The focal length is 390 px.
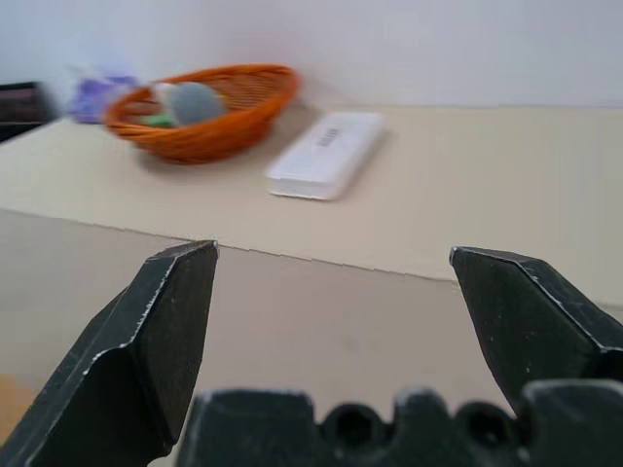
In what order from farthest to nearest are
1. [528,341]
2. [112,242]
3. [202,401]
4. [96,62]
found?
[96,62] > [112,242] > [528,341] > [202,401]

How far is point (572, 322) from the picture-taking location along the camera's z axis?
62 mm

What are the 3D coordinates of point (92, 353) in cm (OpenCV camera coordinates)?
(-3.1, 1.8, 5.6)

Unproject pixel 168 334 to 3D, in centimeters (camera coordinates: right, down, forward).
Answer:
(-2.4, 1.9, 6.8)

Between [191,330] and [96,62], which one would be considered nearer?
[191,330]

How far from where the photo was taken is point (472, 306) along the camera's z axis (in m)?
0.093

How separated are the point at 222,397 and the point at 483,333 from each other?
2.56 inches

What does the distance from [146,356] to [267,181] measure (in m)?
0.375

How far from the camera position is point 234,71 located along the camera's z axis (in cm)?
62.3

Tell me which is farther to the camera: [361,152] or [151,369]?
[361,152]

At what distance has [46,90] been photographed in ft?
2.843

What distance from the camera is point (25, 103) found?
2.932ft

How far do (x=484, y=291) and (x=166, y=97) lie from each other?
501mm

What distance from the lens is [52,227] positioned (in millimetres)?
407

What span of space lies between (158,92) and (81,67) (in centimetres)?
43.3

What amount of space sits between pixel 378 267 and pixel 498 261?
21.9 cm

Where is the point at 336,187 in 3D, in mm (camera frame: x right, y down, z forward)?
(32, -44, 389)

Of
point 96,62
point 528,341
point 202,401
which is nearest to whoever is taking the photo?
point 202,401

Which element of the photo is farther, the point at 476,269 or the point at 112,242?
the point at 112,242

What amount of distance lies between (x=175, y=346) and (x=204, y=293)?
22 millimetres

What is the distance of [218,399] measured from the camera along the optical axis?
49mm

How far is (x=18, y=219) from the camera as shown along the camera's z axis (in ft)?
1.425

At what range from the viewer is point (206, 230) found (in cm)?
36.7
